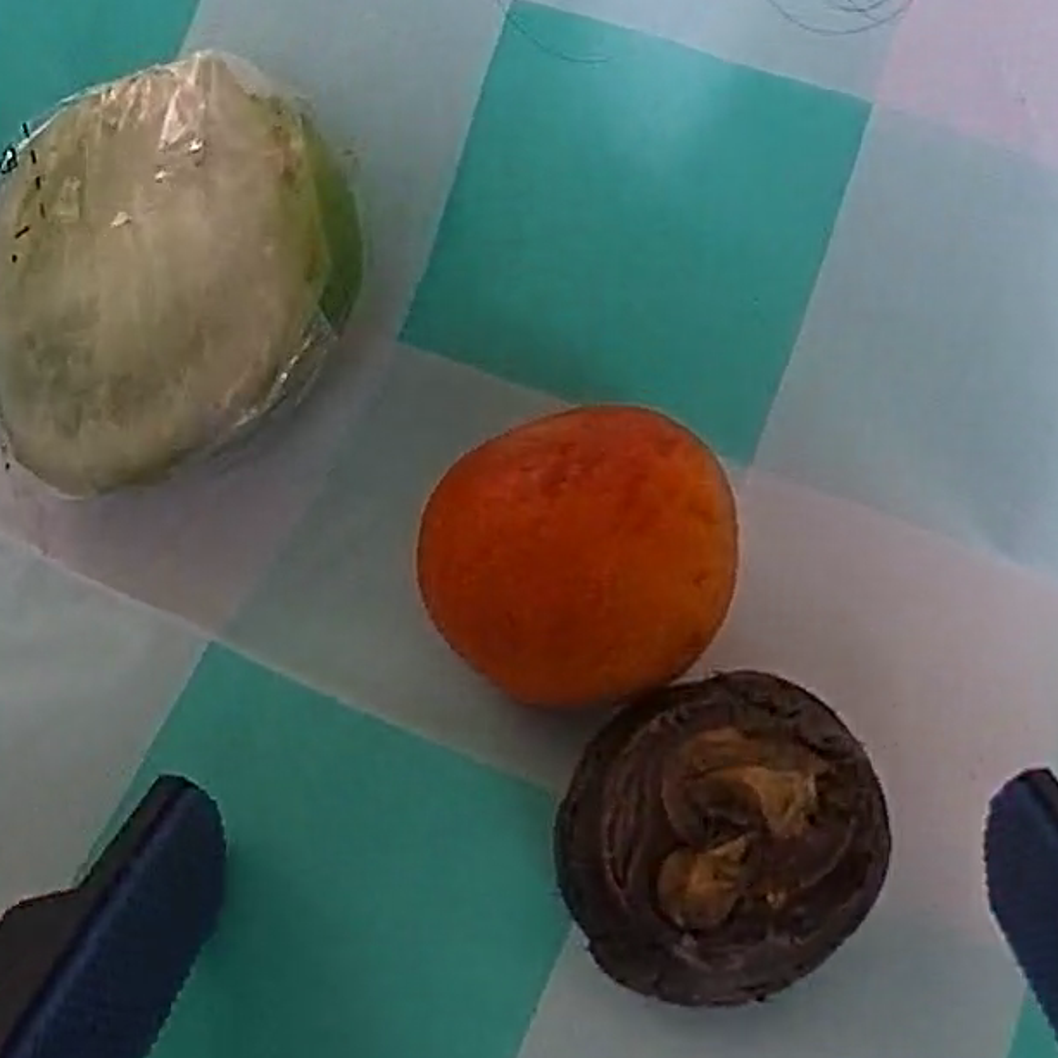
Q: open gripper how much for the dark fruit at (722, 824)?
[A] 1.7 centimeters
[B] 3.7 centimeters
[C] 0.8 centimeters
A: B
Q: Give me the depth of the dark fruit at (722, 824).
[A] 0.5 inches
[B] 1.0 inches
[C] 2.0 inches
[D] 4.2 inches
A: D
